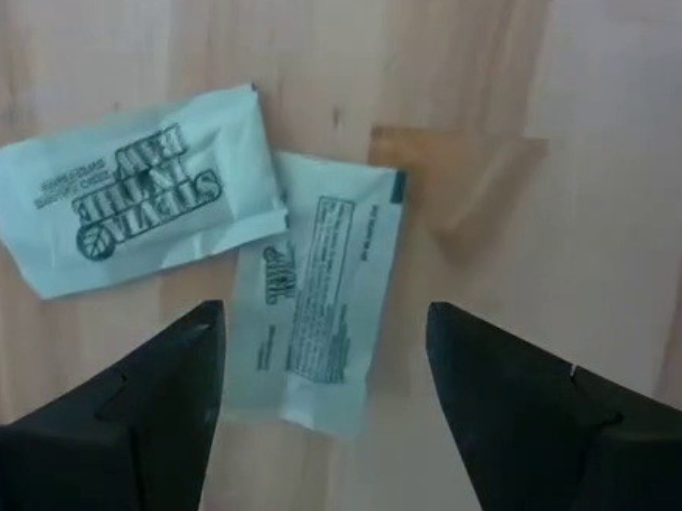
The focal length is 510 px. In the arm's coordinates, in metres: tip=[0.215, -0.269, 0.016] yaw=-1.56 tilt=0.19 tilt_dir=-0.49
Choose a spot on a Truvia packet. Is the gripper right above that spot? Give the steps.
Truvia packet: pixel (128, 194)
Where the gripper would land: (324, 315)
Offset right in the picture ≈ -0.042 m
Offset up in the picture ≈ 0.028 m
Picture right, in the arm's axes = (cos(yaw), sin(yaw)) = (cos(-1.56), sin(-1.56)) = (0.011, -1.000)
Picture up, in the arm's axes = (-sin(yaw), cos(yaw)) = (1.000, 0.011)
Move = offset right × picture right + offset up × picture up = -0.042 × (0.011, -1.000) + 0.028 × (1.000, 0.011) = (0.028, 0.042) m
Target = tip + move = (0.215, -0.269) + (0.028, 0.042) = (0.243, -0.227) m
Length of the move = √(0.028² + 0.042²) = 0.050 m
Lined up (within 0.02 m)? 0.050 ≥ 0.02, so no
